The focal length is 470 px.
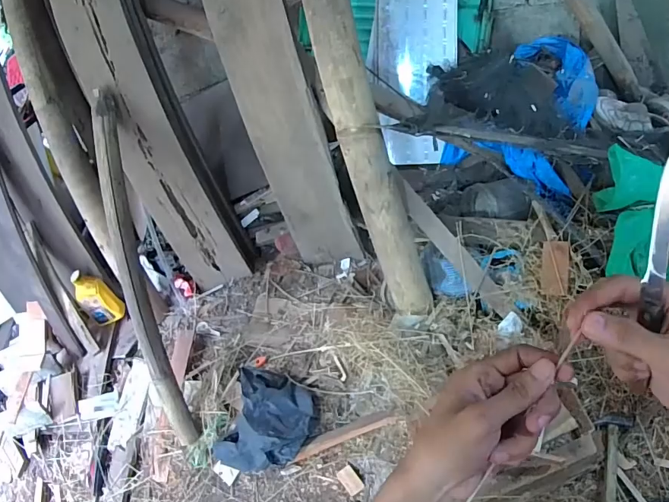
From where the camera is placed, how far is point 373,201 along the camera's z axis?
34.47 inches

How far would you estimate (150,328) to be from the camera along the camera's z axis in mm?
960

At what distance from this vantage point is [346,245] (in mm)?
1183

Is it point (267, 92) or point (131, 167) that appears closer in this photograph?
point (267, 92)

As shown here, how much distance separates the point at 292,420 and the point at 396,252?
0.403m

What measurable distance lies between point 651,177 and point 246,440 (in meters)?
0.996

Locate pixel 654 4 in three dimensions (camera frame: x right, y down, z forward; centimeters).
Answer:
(89.5, -77.1, 101.9)

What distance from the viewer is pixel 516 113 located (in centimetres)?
91.8

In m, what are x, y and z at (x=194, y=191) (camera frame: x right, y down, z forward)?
(-0.359, -0.142, 1.137)

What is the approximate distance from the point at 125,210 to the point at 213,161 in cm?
31.9

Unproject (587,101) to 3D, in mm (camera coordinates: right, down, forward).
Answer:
(630, -397, 1034)

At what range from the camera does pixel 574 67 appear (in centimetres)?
110.1

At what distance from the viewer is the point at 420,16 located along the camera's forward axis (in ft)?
3.586

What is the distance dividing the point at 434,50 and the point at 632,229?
669 millimetres

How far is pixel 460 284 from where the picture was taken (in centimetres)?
95.8

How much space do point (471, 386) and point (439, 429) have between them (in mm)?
37

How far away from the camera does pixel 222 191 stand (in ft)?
4.064

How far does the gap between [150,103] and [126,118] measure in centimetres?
8.0

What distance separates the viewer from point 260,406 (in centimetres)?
95.4
